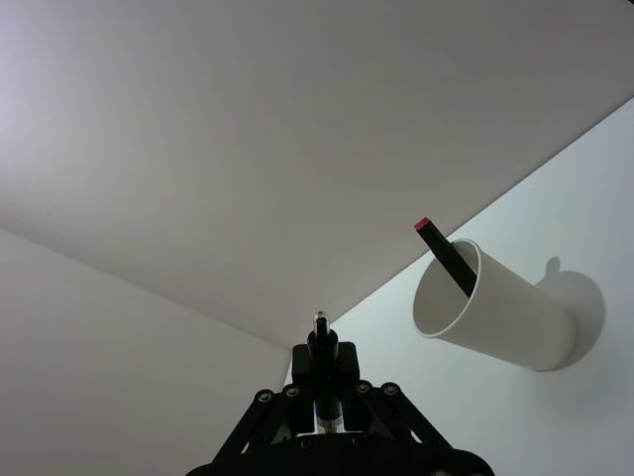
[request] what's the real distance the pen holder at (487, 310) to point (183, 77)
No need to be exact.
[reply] 42 centimetres
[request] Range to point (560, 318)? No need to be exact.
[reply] 32 centimetres
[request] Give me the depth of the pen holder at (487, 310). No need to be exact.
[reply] 29 centimetres
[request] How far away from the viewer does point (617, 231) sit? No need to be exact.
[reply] 34 centimetres
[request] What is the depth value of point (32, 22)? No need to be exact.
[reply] 46 centimetres
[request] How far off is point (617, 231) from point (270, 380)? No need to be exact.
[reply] 81 centimetres
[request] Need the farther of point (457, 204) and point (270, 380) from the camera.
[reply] point (270, 380)
